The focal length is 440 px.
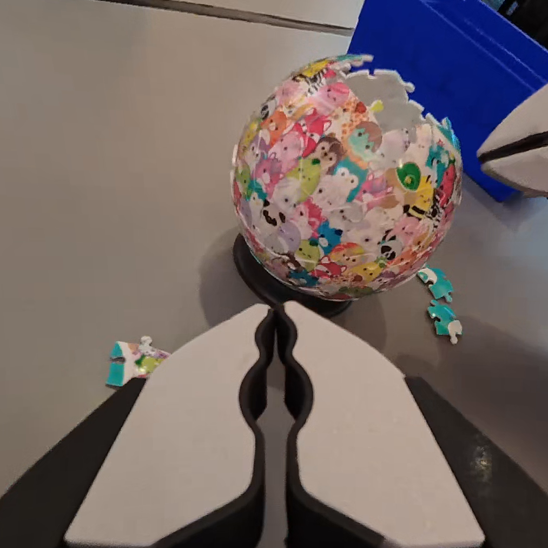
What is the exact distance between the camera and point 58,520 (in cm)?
6.1

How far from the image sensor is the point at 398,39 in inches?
20.97

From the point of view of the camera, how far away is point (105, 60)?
0.396 metres

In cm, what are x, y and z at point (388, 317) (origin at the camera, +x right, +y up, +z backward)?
(8.3, -3.4, -31.2)

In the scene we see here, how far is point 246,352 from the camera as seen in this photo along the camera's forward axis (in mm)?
101

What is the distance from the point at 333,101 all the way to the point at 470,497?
0.182 m

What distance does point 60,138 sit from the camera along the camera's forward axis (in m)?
0.311

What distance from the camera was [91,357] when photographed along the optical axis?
0.694 feet

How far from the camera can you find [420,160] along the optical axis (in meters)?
0.208

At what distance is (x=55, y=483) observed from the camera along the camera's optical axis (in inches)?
2.66

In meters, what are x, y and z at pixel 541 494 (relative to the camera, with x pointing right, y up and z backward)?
(0.043, -0.036, -0.065)

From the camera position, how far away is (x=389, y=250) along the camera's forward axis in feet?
0.716

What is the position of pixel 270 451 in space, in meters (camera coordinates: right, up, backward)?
(-0.002, -0.092, -0.210)
